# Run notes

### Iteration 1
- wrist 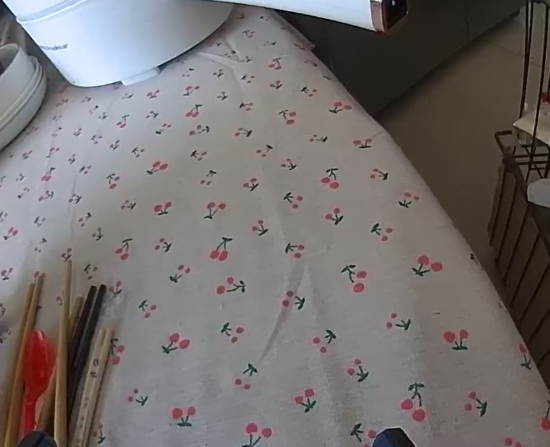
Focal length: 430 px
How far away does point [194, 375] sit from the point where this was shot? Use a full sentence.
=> From the lens, point [194, 375] is about 22.0 cm away.
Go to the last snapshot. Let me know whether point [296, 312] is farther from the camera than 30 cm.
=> no

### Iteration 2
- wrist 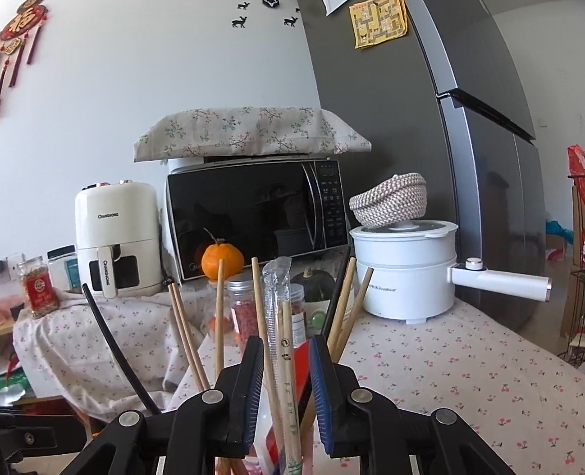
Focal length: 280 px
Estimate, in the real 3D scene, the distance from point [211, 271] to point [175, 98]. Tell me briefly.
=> Straight-line distance, point [211, 271] to point [175, 98]: 72.6 cm.
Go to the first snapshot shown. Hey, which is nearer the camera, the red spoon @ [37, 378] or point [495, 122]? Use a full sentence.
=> Looking at the red spoon @ [37, 378] and point [495, 122], the camera sits closer to the red spoon @ [37, 378].
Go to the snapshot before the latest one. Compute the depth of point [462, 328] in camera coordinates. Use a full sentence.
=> In camera coordinates, point [462, 328] has a depth of 20.1 cm.
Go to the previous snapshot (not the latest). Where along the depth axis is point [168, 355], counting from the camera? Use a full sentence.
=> Relative to the camera, point [168, 355] sits at a depth of 23.1 cm.
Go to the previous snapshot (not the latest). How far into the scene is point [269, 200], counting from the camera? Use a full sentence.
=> The distance from the camera to point [269, 200] is 28.2 cm.
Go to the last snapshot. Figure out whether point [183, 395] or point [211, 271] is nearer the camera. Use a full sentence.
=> In the depth comparison of point [211, 271] and point [183, 395], the closer one is point [183, 395].
